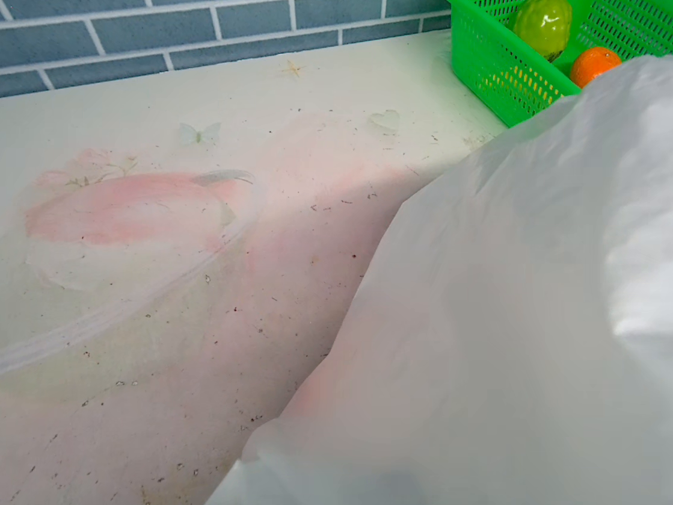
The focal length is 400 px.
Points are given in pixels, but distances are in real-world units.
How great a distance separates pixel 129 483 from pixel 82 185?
0.802 feet

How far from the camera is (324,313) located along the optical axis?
313mm

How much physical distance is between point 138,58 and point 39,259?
26.6cm

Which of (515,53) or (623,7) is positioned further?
(623,7)

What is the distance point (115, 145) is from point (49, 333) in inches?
7.14

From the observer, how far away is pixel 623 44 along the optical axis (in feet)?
1.55

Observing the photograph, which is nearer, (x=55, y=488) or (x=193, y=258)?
(x=55, y=488)

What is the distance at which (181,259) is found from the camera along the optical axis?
0.34 meters

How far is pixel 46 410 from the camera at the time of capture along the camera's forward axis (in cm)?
28.2

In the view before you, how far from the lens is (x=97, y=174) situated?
0.40 m

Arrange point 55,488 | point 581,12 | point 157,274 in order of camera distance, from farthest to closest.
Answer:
point 581,12 → point 157,274 → point 55,488

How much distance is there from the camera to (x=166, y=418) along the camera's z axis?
27.5 cm

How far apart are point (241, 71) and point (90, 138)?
16.5 cm

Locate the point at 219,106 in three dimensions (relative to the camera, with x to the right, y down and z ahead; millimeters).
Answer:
(-118, -140, 453)

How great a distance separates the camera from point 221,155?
0.41 metres

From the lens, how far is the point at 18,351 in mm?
305

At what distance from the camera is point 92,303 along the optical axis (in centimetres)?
32.4

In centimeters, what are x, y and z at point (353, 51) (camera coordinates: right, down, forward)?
(2.5, -23.3, 51.9)

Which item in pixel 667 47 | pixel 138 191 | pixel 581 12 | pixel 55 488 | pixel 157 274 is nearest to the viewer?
pixel 55 488

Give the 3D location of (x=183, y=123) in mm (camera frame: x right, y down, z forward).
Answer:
(-148, -119, 437)

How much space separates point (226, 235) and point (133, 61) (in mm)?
279

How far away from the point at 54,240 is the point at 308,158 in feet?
0.70

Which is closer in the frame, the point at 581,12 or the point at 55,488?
the point at 55,488
